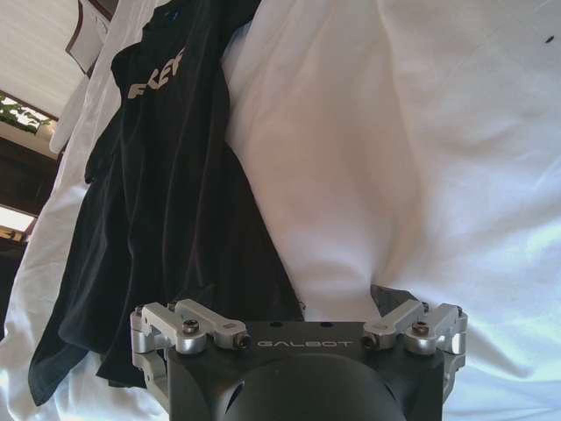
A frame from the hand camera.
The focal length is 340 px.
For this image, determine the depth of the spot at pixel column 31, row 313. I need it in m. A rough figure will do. 0.57 meters.
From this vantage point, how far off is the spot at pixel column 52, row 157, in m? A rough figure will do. 4.70 meters.
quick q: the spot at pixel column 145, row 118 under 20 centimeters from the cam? No.
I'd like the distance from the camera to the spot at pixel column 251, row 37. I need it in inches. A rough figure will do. 15 inches.
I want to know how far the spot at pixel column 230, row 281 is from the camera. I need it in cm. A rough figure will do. 27 centimeters.
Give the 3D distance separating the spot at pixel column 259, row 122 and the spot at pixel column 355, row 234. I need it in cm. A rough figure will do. 15 centimeters.
